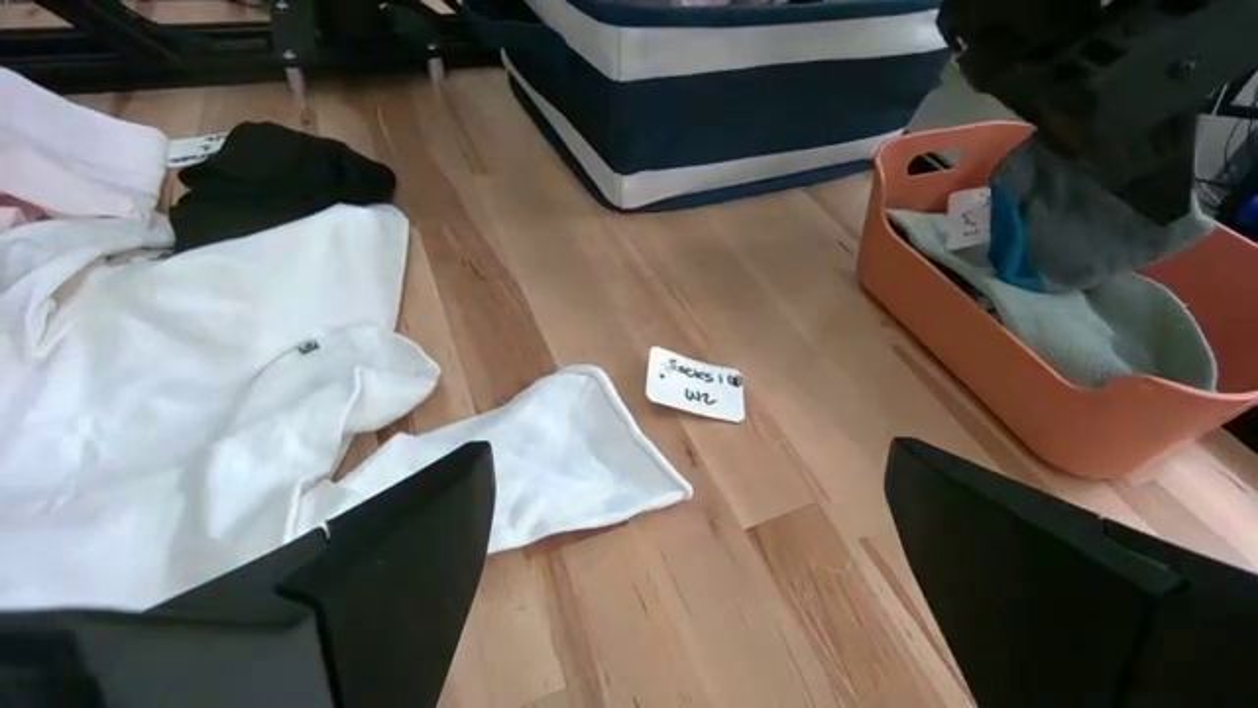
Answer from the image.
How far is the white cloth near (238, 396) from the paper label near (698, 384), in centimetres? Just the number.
20.9

